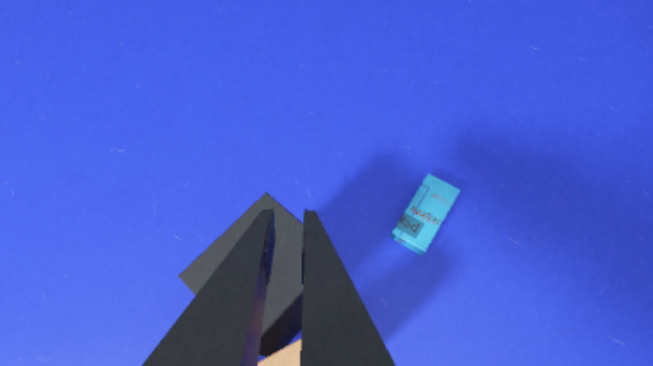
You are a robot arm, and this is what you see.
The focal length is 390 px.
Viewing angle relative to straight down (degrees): 27 degrees
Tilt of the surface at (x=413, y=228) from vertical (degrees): 90 degrees
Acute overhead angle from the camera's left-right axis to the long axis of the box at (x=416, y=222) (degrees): 57 degrees
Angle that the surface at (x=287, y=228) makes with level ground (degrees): 0 degrees
